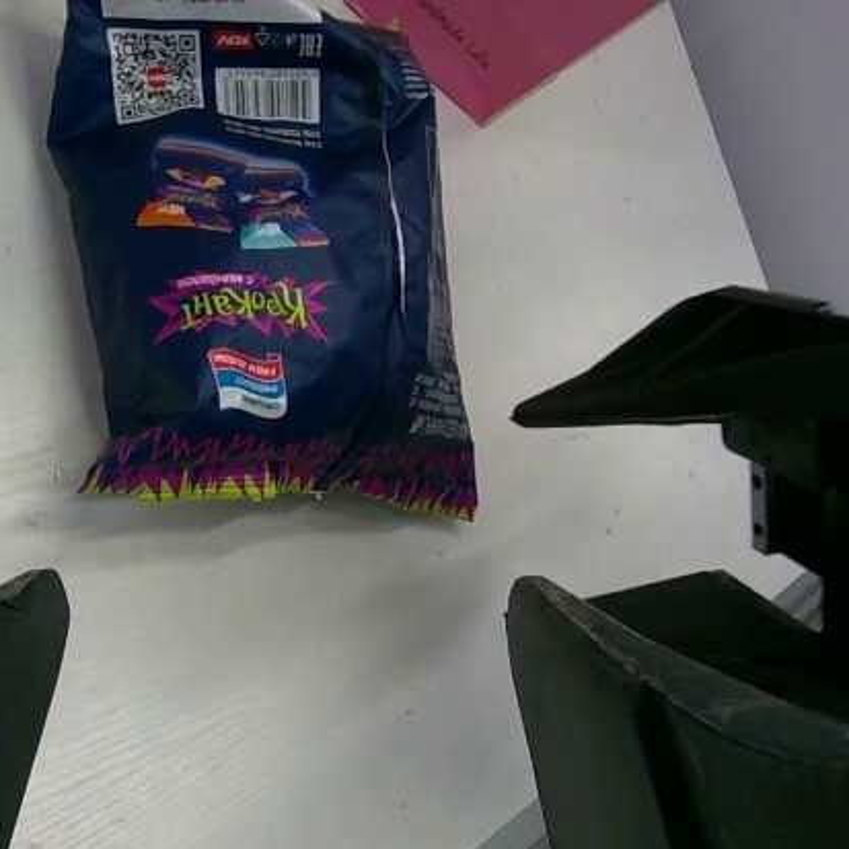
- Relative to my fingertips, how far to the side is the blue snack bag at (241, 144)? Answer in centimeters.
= 2.0 left
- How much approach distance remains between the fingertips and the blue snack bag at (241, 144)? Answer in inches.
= 7.4
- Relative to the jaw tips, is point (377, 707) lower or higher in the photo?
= lower
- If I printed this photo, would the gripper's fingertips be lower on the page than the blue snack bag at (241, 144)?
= yes
